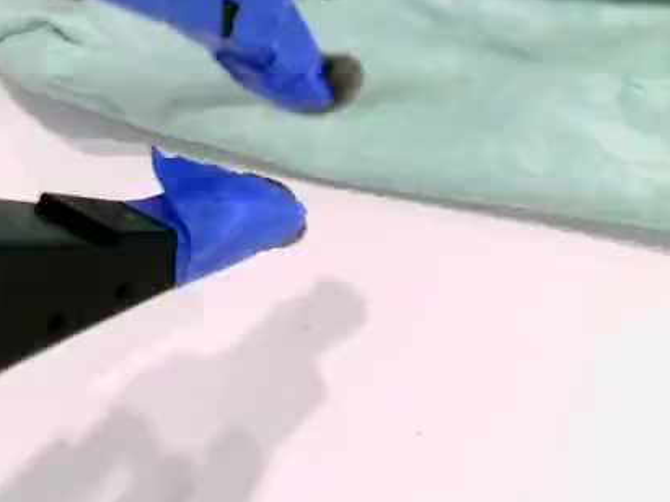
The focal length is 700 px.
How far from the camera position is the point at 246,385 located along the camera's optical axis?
189mm

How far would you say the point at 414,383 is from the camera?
0.587 ft

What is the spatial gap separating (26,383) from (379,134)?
0.12 metres

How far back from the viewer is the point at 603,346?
0.563 ft

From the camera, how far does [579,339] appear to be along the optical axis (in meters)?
0.17

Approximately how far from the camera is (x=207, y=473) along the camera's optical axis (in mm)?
182

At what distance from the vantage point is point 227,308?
20.0cm

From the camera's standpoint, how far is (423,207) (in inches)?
7.87

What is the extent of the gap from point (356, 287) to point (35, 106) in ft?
0.44

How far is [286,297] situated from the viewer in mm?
198

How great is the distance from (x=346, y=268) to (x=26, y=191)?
10.8cm

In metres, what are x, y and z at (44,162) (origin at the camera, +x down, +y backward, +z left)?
(-0.032, -0.236, 0.092)

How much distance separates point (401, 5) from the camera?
0.696 feet

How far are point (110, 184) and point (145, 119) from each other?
0.086ft

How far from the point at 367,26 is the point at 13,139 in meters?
0.12

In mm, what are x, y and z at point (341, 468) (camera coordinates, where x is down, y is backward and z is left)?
(58, -175, -2)

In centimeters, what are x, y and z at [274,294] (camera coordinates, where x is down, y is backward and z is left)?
(1.3, -19.9, 1.7)

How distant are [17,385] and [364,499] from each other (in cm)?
10.1
